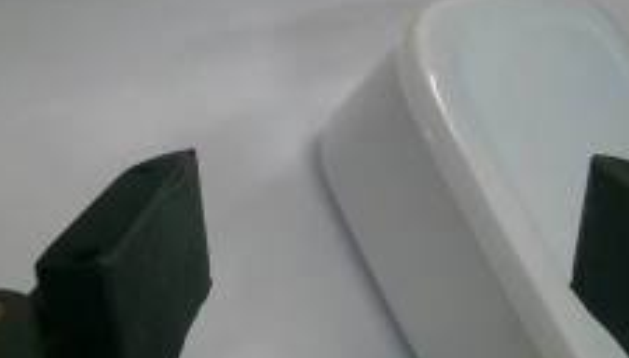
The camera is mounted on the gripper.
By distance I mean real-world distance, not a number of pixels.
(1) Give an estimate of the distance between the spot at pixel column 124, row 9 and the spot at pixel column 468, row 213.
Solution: 123mm.
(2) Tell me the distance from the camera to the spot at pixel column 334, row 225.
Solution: 200mm.
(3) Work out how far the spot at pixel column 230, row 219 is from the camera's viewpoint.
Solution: 181mm.
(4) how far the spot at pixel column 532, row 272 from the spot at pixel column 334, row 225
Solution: 72mm.
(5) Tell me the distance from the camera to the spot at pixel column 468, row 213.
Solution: 155mm.
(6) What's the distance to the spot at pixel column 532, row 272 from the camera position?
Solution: 146mm.
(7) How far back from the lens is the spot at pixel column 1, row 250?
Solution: 148mm.
